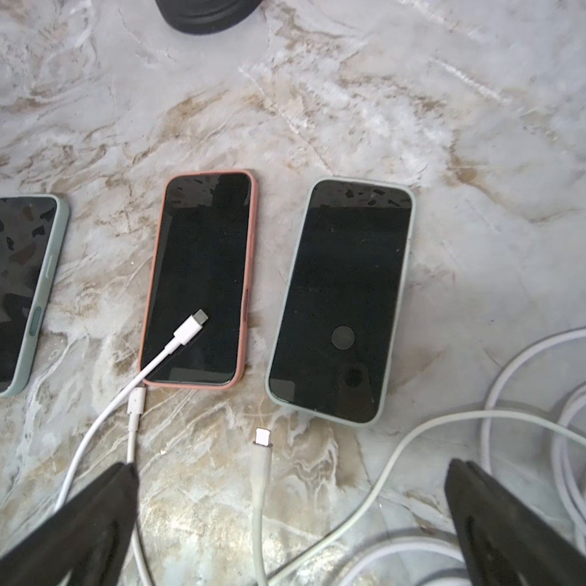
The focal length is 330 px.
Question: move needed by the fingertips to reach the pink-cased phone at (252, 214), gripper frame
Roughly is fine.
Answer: left by 3 cm, up by 3 cm, forward by 17 cm

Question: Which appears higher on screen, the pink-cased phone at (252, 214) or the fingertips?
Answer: the pink-cased phone at (252, 214)

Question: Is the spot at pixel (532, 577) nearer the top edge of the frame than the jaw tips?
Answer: no

